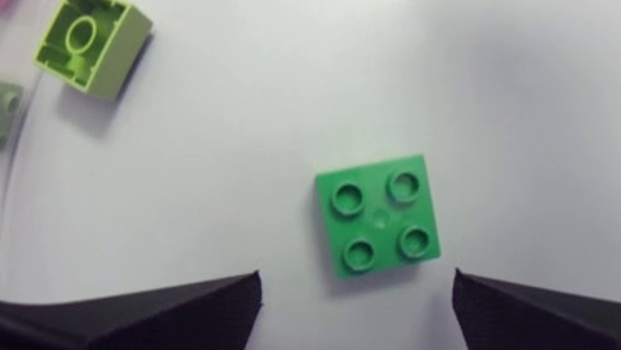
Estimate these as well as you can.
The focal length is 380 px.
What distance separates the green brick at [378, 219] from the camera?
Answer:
Roughly 10.5 centimeters.
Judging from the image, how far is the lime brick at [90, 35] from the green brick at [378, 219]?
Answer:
Roughly 11.6 centimeters.
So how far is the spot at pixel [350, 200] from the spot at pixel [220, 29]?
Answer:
Roughly 7.5 centimeters.
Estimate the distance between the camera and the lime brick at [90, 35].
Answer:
Roughly 11.1 centimeters.
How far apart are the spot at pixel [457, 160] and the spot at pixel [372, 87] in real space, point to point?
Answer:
Roughly 3.9 centimeters.
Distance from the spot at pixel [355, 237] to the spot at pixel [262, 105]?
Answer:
Roughly 5.3 centimeters.
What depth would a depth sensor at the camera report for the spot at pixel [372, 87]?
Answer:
Roughly 12.3 centimeters.
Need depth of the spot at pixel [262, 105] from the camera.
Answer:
Roughly 12.4 centimeters.
